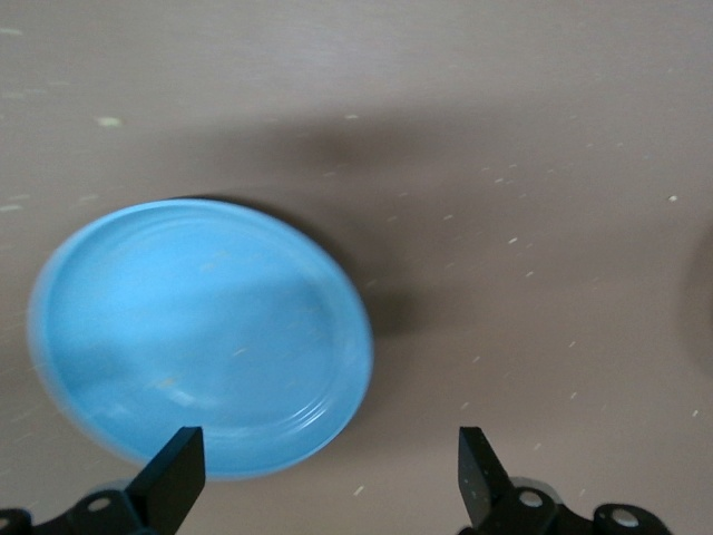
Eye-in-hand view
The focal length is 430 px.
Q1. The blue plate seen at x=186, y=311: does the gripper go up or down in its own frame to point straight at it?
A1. In the tool frame, pointing straight at the blue plate seen at x=186, y=311 requires the gripper to move up.

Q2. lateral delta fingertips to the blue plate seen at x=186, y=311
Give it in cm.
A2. The sideways correction needed to align the end effector with the blue plate seen at x=186, y=311 is 9.9 centimeters left.

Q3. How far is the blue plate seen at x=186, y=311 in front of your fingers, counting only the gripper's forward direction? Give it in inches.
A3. Measured along the approach axis, the fingertips are short of the blue plate seen at x=186, y=311 by 4.3 inches.

